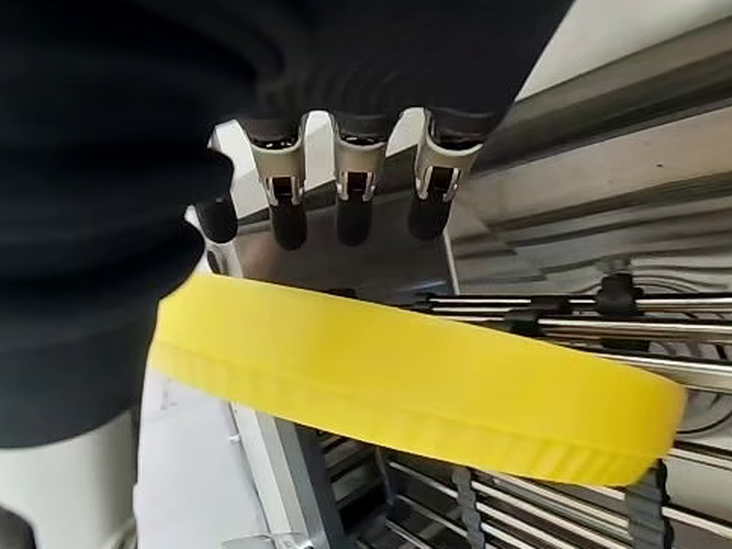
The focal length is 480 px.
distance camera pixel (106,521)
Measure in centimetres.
7 cm.
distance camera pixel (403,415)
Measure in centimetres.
13 cm.
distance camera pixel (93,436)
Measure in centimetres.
6 cm.
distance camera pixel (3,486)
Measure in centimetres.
6 cm.
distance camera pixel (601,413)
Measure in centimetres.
13 cm.
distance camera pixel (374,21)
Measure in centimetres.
6 cm.
